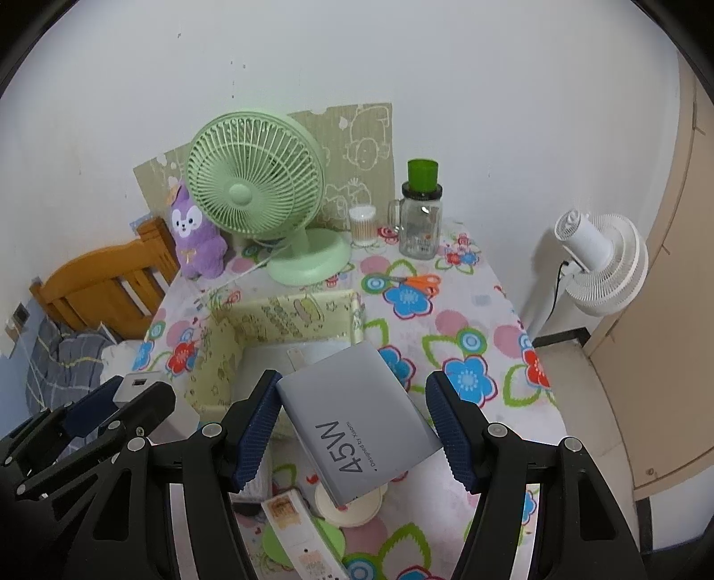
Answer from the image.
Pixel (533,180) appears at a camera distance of 53.0 cm.
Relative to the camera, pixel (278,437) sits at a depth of 30.4 cm.
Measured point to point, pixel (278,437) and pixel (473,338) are 30.5 cm apart.
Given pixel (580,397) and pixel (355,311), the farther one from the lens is pixel (580,397).
